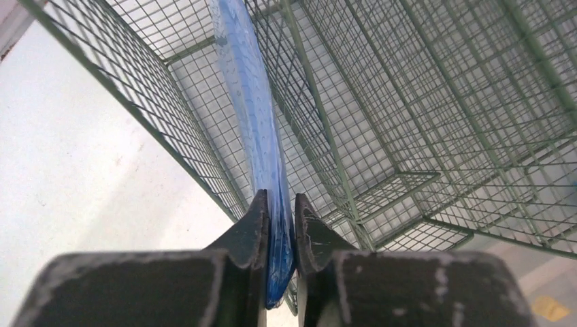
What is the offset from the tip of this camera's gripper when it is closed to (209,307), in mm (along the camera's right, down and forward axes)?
(-8, -1, -116)

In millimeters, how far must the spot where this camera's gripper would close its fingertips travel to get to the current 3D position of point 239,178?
186

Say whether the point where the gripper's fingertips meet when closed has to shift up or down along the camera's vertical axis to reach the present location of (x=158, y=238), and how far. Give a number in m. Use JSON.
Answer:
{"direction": "down", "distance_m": 0.064}

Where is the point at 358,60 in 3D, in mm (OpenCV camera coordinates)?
(81, -122, 344)

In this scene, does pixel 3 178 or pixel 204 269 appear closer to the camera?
pixel 204 269

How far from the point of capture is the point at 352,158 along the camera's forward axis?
1.100 feet

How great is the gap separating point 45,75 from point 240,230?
0.37 m

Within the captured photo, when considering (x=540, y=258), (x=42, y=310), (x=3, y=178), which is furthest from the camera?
(x=3, y=178)

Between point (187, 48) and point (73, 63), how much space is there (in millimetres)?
131

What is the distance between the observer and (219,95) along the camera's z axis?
1.088ft

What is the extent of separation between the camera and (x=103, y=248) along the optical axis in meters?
0.32

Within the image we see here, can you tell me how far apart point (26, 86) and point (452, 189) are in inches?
19.67

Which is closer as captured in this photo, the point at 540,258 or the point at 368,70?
the point at 540,258

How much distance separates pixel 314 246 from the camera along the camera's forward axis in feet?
0.27

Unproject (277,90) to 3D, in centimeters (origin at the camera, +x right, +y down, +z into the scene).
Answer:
(-1.4, -8.5, 33.4)

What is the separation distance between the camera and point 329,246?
81mm

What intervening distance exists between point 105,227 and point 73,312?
346 millimetres

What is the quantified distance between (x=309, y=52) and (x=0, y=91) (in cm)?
35.1

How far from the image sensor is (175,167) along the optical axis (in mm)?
327

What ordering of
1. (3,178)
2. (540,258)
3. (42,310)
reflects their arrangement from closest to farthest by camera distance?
1. (42,310)
2. (540,258)
3. (3,178)

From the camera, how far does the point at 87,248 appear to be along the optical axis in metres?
0.32

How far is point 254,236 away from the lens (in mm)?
90

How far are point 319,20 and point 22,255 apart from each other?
425mm

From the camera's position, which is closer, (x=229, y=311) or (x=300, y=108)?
(x=229, y=311)

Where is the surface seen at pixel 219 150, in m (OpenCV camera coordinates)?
(-0.079, -0.016, 0.328)

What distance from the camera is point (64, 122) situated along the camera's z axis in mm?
325

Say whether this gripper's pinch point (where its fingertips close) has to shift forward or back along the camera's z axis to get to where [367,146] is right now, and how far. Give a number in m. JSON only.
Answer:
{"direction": "forward", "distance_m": 0.188}
